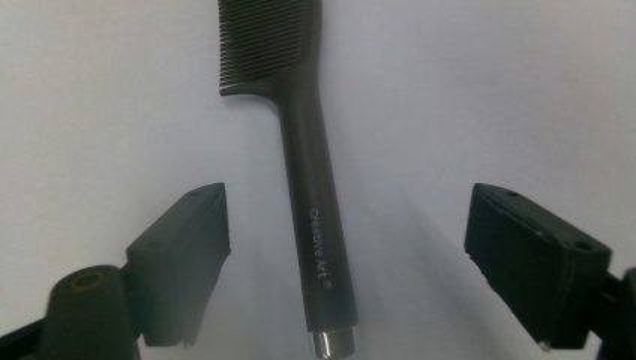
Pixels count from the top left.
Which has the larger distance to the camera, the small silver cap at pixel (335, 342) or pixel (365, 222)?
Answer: Pixel (365, 222).
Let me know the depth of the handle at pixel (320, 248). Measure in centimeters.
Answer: 11.8 centimeters.
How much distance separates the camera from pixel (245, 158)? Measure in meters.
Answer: 0.149 meters.
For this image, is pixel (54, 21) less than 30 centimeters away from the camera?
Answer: Yes.
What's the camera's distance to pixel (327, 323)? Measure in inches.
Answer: 4.4 inches.
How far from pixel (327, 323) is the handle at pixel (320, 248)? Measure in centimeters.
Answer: 2.5 centimeters.
